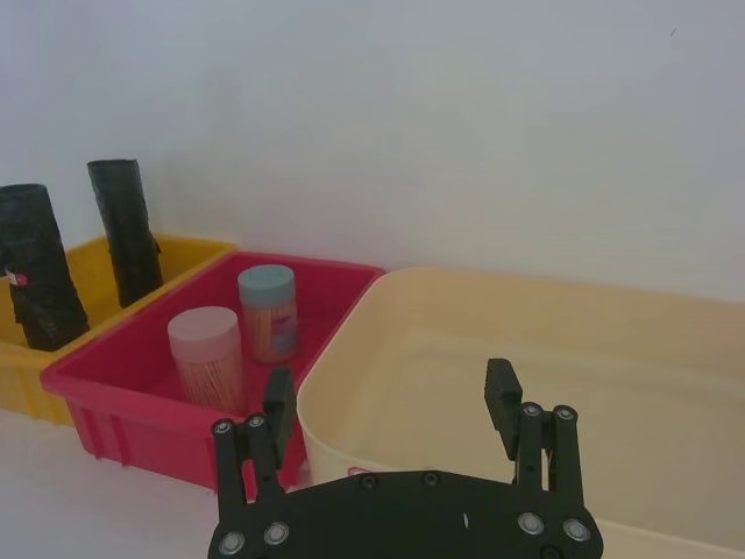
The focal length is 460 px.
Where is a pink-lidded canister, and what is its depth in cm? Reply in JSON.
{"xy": [205, 332], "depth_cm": 32.0}
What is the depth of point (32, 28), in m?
0.49
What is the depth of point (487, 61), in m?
0.37
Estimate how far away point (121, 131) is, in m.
0.51
